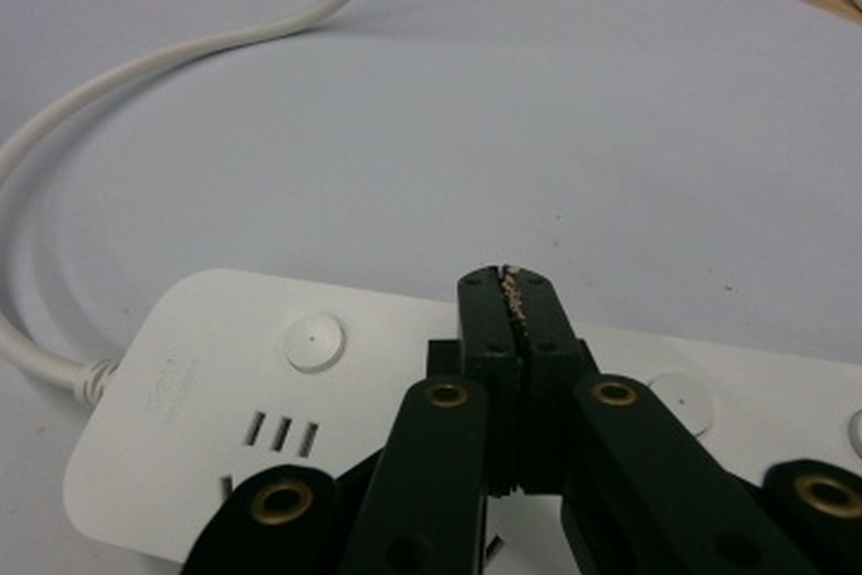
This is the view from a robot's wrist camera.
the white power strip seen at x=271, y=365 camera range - 12.2 centimetres
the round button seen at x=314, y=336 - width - 1.5 centimetres
